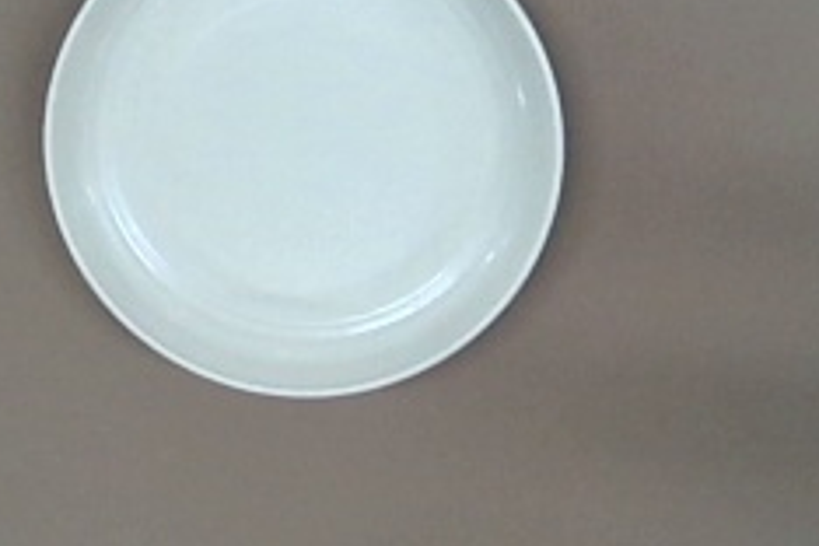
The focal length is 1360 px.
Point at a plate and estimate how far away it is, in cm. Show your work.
Position in the image: (302, 134)
Opposite edges: (47, 143), (561, 143)
Size in the image = 561 - 47 = 514 px
Actual size ≈ 19.7 cm
Distance = focal length * actual size / size in the image = 1360 * 19.7 / 514 = 52.1 cm
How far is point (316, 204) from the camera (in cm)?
54.2
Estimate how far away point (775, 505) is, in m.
0.56
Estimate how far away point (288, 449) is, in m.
0.57
